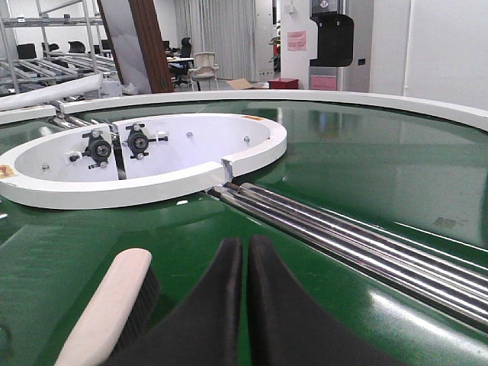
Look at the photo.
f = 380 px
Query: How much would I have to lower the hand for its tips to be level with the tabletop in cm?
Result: 18
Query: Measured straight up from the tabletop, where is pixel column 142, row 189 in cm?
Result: 3
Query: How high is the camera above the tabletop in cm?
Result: 25
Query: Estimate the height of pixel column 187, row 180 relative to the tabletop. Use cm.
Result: 3
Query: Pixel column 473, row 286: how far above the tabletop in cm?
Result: 0
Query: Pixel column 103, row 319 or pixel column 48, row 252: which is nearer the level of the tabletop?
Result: pixel column 48, row 252
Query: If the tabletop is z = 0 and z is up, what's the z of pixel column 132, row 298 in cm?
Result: 6
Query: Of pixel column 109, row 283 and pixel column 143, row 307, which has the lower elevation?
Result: pixel column 143, row 307
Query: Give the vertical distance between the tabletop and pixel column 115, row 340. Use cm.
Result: 5
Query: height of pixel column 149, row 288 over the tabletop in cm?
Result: 4
